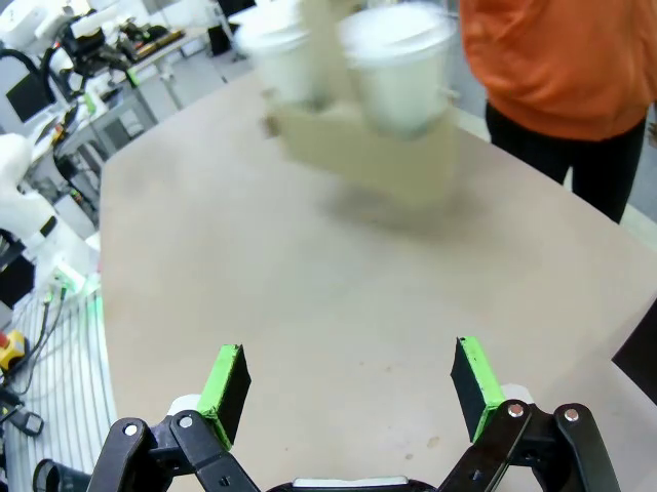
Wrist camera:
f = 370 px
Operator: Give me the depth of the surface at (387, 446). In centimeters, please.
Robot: Looks like 27.9 cm.
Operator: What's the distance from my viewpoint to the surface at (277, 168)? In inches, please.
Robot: 22.8 in.
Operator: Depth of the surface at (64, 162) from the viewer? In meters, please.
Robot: I'd say 1.812 m.
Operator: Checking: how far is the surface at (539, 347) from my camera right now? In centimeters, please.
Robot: Roughly 29.0 cm from the viewpoint.
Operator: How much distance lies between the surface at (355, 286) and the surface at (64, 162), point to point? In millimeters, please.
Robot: approx 2240 mm
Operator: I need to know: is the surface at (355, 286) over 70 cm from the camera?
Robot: no
